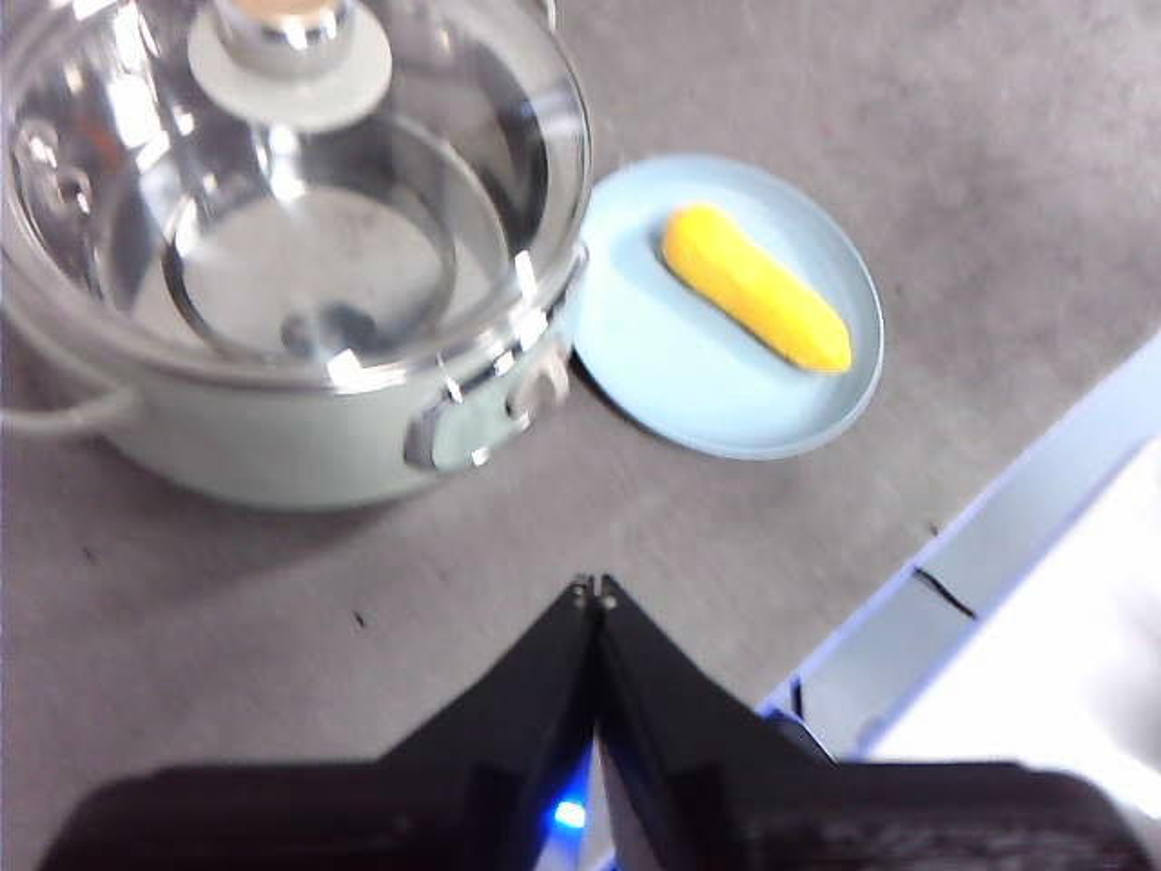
Taking its longest dimension, the corn at x=753, y=283 measures about 13.7cm.
To fit around the corn at x=753, y=283, the fingers should spread 4.1cm.
For the steamer at x=274, y=438 versus the lid at x=365, y=218, closer to the camera is the steamer.
Measured point to point, the corn at x=753, y=283 and the plate at x=635, y=363 are 8.2cm apart.
By my estimate, the corn at x=753, y=283 is 47.0cm from the camera.
